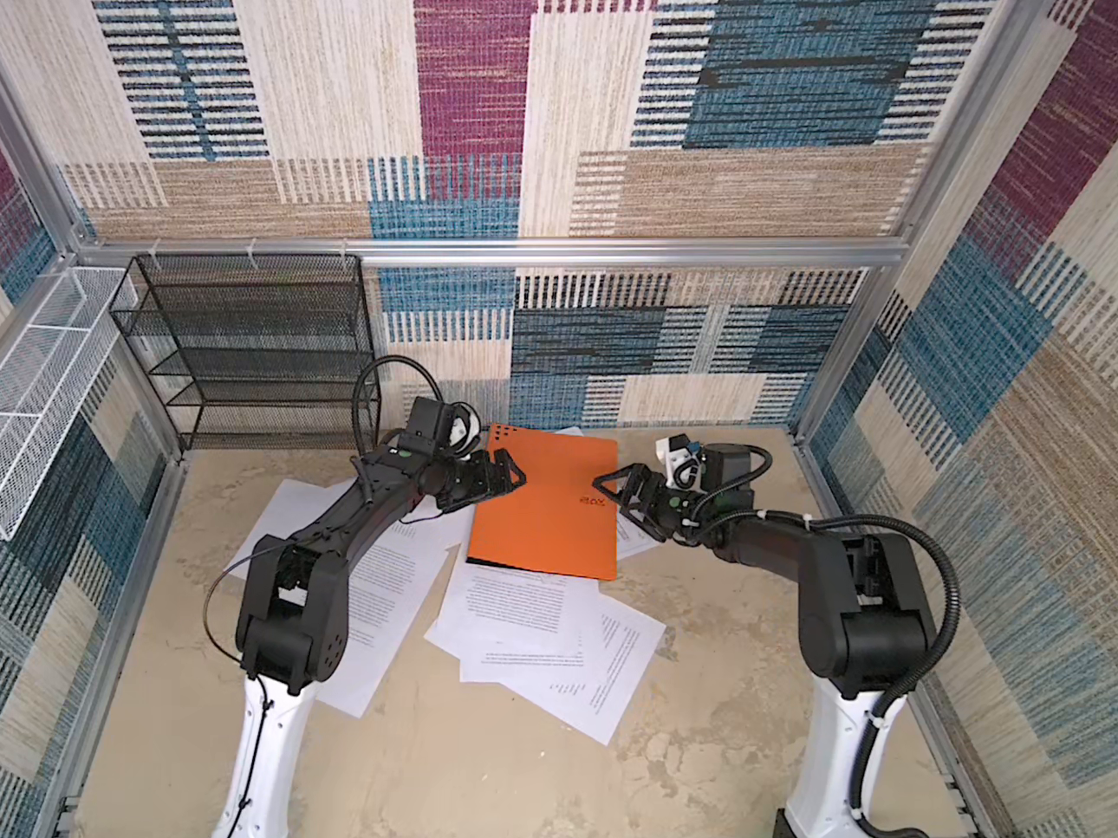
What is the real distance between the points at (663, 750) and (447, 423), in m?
0.517
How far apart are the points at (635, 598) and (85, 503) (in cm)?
84.7
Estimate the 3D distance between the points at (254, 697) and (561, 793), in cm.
42.2
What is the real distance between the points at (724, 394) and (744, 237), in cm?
31.5
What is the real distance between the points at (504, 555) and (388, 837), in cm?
43.2
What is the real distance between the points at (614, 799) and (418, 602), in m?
0.384
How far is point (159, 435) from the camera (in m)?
1.219
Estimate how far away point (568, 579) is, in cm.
102.8
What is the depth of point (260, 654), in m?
0.630
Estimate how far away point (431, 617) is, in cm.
99.3
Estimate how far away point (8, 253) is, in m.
0.836
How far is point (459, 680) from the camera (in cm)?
92.6
